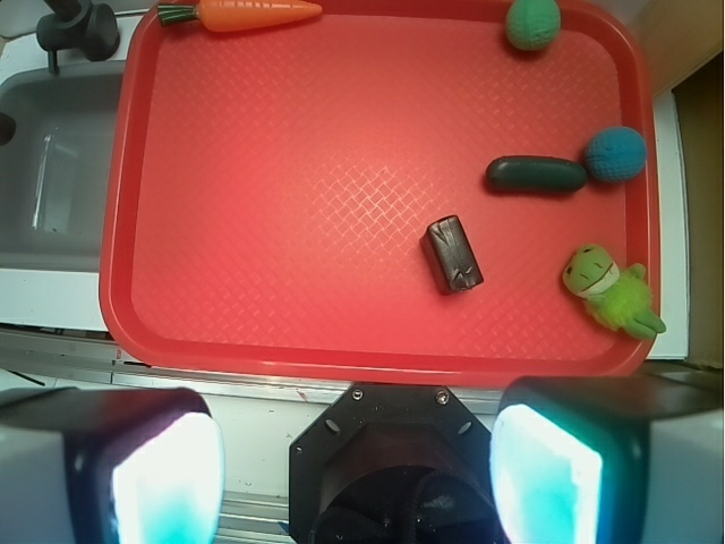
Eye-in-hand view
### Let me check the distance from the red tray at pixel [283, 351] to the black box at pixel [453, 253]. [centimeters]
13.6 cm

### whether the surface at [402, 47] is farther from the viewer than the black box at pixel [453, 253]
yes

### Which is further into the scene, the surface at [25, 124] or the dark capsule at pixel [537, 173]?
the surface at [25, 124]

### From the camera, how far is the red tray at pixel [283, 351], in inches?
10.6 in

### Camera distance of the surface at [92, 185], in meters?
0.285 m

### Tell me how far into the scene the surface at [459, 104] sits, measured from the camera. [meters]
0.276 m

